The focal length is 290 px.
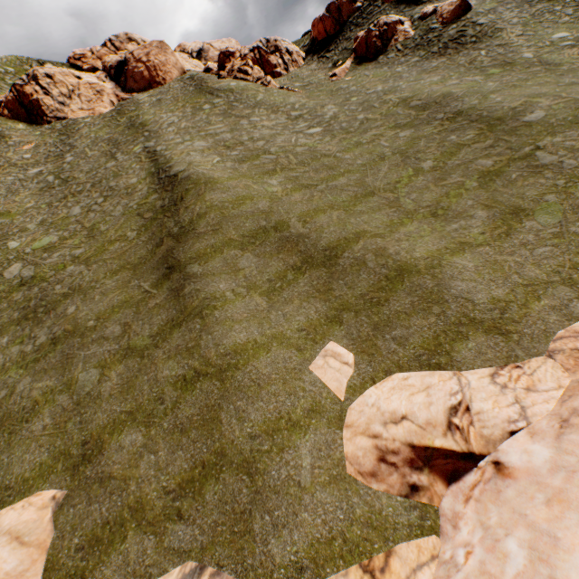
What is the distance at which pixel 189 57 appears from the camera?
65.2 m

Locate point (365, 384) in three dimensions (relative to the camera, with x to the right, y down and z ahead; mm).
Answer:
(2581, 3222, 9773)

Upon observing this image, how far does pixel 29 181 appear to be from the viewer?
28.0 metres

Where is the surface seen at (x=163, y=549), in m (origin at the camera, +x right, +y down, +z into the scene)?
(-3.44, 7.10, 7.90)

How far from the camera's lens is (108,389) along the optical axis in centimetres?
1191

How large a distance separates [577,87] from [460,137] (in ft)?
23.7

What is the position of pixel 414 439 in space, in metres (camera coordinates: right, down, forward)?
(3.45, 4.13, 7.98)

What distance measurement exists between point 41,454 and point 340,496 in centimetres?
1124

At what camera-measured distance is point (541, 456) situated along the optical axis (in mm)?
6234

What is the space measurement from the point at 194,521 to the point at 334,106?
106 feet

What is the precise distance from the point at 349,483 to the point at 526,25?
3843cm

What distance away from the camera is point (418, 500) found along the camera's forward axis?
7434 mm

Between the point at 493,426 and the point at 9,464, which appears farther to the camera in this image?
the point at 9,464

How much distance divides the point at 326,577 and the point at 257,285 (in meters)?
10.1

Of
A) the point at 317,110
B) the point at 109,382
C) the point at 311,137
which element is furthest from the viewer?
the point at 317,110

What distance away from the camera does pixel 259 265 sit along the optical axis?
14.4m

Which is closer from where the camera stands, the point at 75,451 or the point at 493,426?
the point at 493,426

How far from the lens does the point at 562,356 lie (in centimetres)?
835

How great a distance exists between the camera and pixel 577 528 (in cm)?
464

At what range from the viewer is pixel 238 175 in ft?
66.4

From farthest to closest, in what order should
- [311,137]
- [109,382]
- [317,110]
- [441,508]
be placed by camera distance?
1. [317,110]
2. [311,137]
3. [109,382]
4. [441,508]

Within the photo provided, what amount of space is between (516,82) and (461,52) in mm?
9828
